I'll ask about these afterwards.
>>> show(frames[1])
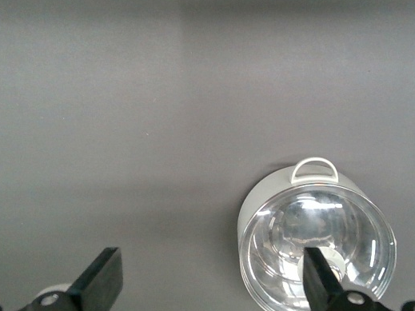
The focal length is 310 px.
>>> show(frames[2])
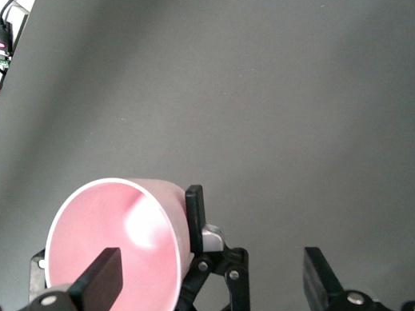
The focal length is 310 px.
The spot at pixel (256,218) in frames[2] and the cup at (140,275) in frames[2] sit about 43.0 cm from each other.
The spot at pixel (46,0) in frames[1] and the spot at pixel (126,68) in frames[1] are 18.6 cm apart.
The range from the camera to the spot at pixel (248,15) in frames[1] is 53.7 cm.
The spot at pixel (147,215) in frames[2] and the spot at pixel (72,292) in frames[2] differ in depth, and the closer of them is the spot at pixel (72,292) in frames[2].
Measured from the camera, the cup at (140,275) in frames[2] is 21.6 cm away.
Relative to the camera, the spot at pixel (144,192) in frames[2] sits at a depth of 17.3 cm.
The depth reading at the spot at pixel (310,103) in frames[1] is 55.4 cm.
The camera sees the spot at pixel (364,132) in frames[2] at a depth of 50.3 cm.
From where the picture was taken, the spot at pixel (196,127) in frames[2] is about 57.6 cm away.
